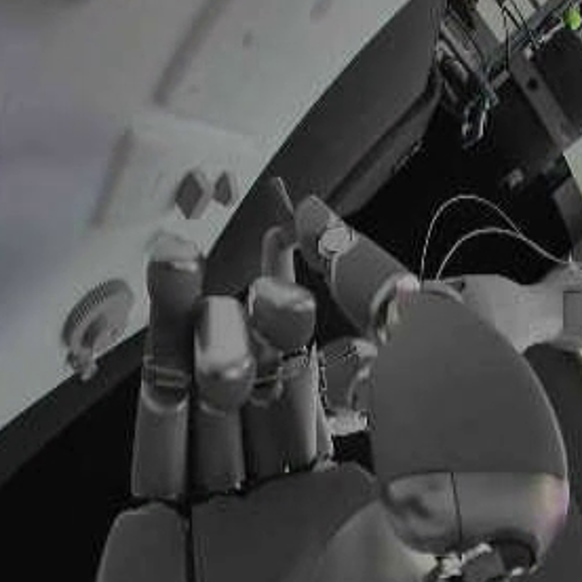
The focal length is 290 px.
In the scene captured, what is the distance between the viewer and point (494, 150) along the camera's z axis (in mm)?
909

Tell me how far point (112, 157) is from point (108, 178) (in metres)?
0.01

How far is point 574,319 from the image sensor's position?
0.30 meters

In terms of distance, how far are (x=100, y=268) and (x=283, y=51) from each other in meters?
0.16

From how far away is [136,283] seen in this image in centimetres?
22.8

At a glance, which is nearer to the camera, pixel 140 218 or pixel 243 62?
pixel 243 62

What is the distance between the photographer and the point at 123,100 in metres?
0.10

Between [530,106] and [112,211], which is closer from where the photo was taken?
[112,211]

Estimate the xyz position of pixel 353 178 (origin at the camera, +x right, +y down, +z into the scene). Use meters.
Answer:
(0.195, -0.292, 0.864)

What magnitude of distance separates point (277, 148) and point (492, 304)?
12.01 inches

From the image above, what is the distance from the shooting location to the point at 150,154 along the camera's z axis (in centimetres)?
13.9

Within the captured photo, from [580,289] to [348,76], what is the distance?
0.45 metres

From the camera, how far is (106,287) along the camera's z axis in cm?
18.6

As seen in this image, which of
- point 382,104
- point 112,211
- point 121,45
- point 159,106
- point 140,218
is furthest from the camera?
point 382,104

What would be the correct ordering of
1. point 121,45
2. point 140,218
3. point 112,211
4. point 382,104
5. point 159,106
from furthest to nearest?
point 382,104, point 140,218, point 112,211, point 159,106, point 121,45

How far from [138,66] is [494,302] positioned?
0.40m

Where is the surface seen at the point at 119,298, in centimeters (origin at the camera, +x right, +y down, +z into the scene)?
(-13.1, 0.4, 19.5)

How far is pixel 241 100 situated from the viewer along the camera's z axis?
16.1 centimetres

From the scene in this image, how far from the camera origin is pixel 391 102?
1.394 feet

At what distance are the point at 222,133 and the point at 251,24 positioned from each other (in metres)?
0.07

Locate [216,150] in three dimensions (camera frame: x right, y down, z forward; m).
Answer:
(-0.053, -0.077, 0.185)

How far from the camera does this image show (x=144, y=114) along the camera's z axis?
116 millimetres

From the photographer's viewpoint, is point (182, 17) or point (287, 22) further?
point (287, 22)
